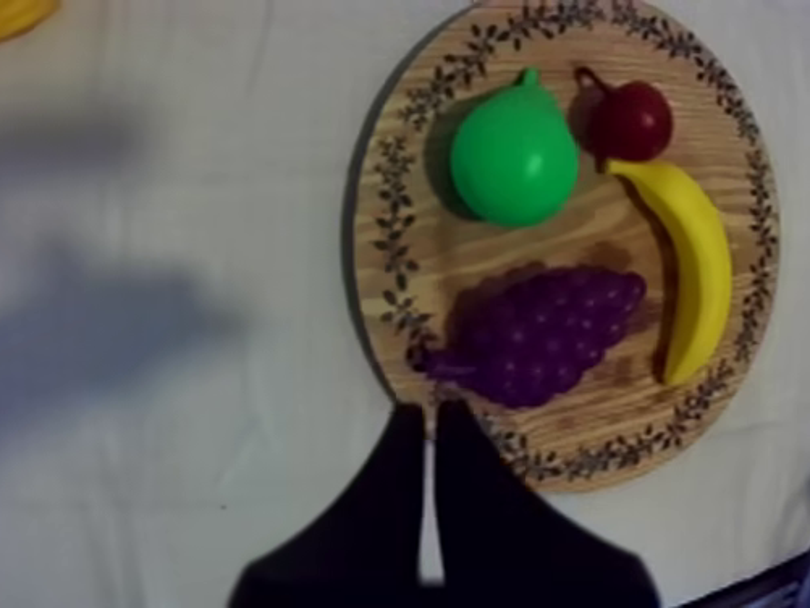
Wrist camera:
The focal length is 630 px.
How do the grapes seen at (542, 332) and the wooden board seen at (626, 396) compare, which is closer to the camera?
the grapes
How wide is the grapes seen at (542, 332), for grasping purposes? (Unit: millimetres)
68 millimetres
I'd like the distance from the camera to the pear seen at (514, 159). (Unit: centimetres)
31.3 centimetres
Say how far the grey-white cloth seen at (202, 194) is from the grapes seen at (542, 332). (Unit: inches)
7.7 inches
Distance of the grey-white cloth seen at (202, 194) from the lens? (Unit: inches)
12.5 inches
